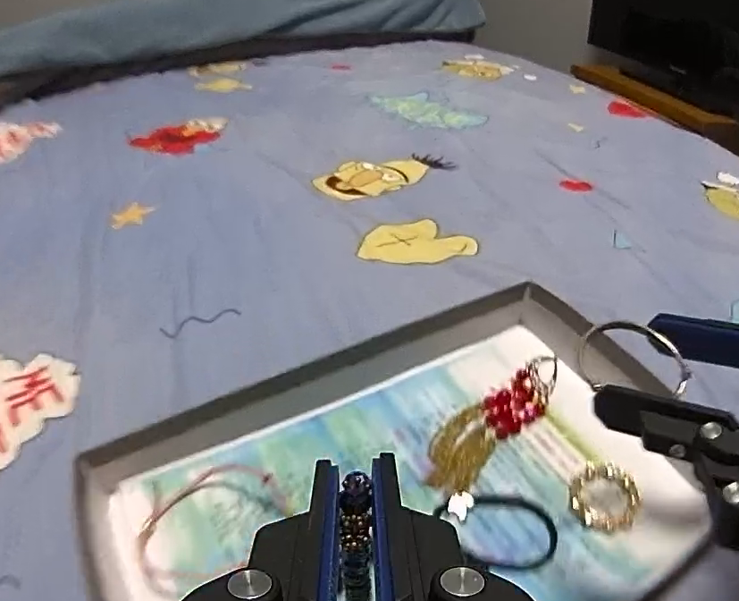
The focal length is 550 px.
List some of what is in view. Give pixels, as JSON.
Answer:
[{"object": "dark blue beaded bracelet", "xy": [356, 538]}, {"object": "bangle", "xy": [631, 355]}]

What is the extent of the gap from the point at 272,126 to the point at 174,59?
0.438 m

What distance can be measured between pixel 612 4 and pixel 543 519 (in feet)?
5.563

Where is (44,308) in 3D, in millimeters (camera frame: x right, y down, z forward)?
(-252, 3, 375)

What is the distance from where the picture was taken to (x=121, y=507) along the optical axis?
247mm

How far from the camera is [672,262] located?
443mm

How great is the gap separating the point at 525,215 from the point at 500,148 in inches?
6.86

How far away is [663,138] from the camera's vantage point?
72.2 centimetres

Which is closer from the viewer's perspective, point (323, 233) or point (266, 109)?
point (323, 233)

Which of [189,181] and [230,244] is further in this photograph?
[189,181]

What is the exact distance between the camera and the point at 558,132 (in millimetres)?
697

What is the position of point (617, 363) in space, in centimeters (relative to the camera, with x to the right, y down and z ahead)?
(14.6, 3.5, 29.9)

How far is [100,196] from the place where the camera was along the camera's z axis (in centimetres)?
52.7

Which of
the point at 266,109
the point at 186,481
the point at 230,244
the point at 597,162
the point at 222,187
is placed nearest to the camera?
the point at 186,481

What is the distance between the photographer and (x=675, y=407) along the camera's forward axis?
15.8 cm

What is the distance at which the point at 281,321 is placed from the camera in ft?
1.211

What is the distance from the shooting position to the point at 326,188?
1.749ft

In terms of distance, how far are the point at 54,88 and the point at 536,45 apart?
67.09 inches
